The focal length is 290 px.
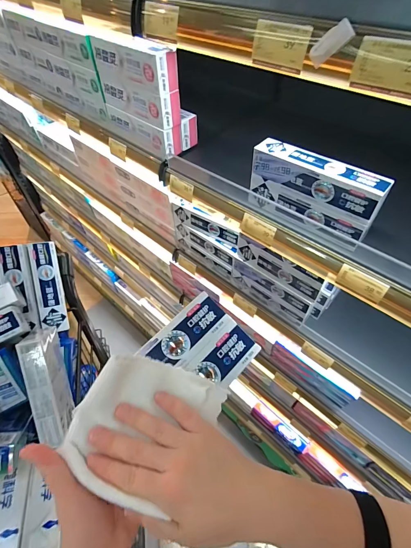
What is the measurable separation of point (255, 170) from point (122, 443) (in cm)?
40.2

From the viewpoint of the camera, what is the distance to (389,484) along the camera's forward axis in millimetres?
818

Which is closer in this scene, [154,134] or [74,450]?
[74,450]

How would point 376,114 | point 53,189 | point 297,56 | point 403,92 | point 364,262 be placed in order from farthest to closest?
point 53,189 > point 376,114 > point 364,262 > point 297,56 > point 403,92

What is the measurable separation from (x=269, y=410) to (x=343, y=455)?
0.276m

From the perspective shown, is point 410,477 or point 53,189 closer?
point 410,477

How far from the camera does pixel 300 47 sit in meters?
0.290

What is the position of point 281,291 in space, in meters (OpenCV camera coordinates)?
(0.158, 0.036, 0.598)

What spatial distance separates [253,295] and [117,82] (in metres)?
0.525

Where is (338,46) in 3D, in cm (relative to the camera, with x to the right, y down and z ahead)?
(12.2, -20.9, 26.4)

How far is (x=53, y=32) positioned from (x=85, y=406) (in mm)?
753

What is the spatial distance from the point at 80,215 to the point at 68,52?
807 mm

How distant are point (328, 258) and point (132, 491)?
0.380 meters

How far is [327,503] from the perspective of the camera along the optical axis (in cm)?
25.9

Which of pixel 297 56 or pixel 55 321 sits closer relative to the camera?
pixel 297 56

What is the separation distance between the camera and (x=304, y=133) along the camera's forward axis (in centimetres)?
71.0

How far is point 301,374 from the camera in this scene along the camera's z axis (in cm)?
75.0

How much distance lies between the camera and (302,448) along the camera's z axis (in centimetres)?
104.5

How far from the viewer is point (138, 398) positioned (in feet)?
0.942

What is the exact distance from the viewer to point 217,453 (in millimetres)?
263

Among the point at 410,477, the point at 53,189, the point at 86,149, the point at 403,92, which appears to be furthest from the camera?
the point at 53,189

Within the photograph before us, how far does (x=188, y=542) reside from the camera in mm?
236

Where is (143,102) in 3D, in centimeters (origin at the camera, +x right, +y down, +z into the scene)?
(-11.8, -32.6, 54.6)
